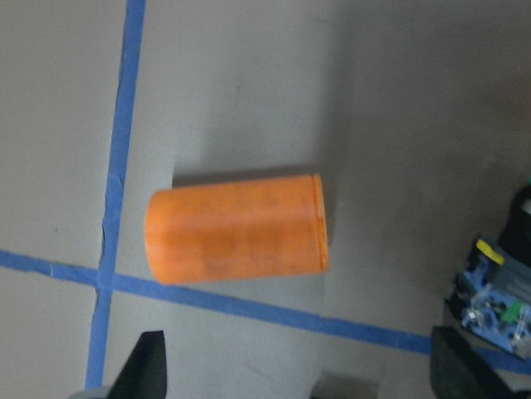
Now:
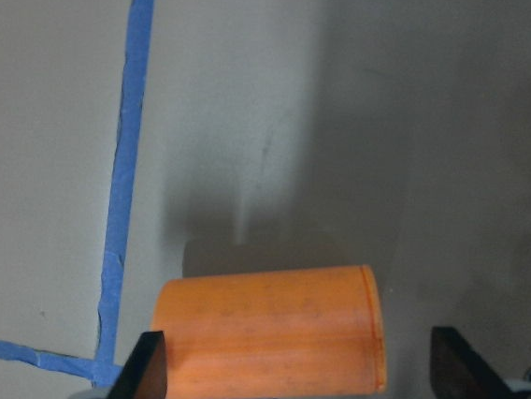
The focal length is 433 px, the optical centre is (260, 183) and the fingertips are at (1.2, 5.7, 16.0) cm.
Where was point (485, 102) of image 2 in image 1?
[412, 44]
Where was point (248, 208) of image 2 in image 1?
[224, 136]
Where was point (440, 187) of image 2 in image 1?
[378, 116]
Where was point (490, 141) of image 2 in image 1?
[417, 77]
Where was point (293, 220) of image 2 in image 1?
[260, 145]
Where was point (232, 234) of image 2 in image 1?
[211, 158]
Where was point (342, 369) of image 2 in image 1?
[292, 243]
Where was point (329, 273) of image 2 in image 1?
[286, 178]
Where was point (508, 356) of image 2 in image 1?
[438, 259]
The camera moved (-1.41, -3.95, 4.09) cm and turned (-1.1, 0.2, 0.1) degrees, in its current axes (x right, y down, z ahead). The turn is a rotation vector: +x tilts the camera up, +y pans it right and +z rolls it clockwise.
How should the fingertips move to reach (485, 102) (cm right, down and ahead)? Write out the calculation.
In image 1: (412, 44)
Lens distortion: small
With the camera's turn undone = (412, 44) rotated by (1.1, -0.2, -0.1) degrees = (411, 35)
Disparity in x = 411 − 485 = -74 px
Pixels from centre = 411 − 260 = 151 px
Depth = (focal length × move right − pixels from centre × move ahead) / disparity = (433 × (-1.41) − 151 × 4.09) / (-74) = (-610.53 − 617.59) / (-74) = -1228.12 / (-74) = 16.6 cm
Right of the camera = (x − centre x) × depth / focal length = (485 − 260) × 16.6 / 433 = 8.6 cm
Down from the camera = (y − centre y) × depth / focal length = (102 − 183) × 16.6 / 433 = -3.1 cm
Offset = (right, down, depth) − fingertips = (8.6, -3.1, 16.6) − (1.2, 5.7, 16.0) = (7.4, -8.8, 0.6) cm
Would the fingertips close on that exact spot? no
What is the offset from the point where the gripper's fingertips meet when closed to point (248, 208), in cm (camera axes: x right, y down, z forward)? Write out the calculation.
In image 1: (224, 136)
Lens distortion: small
With the camera's turn undone = (224, 136) rotated by (1.1, -0.2, -0.1) degrees = (222, 128)
Disparity in y = 128 − 208 = -80 px
Pixels from centre = 128 − 183 = -55 px
Depth = (focal length × move down − pixels from centre × move ahead) / disparity = (433 × (-3.95) − (-55) × 4.09) / (-80) = (-1710.35 − (-224.95)) / (-80) = -1485.4 / (-80) = 18.6 cm
Right of the camera = (x − centre x) × depth / focal length = (248 − 260) × 18.6 / 433 = -0.5 cm
Down from the camera = (y − centre y) × depth / focal length = (208 − 183) × 18.6 / 433 = 1.1 cm
Offset = (right, down, depth) − fingertips = (-0.5, 1.1, 18.6) − (1.2, 5.7, 16.0) = (-1.7, -4.6, 2.6) cm
Would the fingertips close on that exact spot? no
